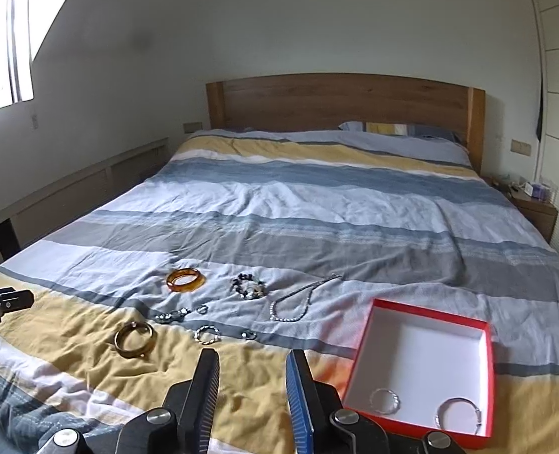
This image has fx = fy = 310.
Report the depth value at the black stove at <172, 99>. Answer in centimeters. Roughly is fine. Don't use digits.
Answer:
No black stove in view
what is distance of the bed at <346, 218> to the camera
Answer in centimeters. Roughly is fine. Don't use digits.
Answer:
Eighty-six centimetres
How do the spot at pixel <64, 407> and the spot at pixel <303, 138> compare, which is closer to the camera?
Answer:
The spot at pixel <64, 407>
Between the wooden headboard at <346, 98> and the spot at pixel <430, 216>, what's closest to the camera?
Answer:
The spot at pixel <430, 216>
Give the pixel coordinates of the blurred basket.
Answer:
Blurred basket not visible
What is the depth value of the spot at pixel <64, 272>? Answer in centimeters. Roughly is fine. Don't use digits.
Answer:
Sixty-four centimetres
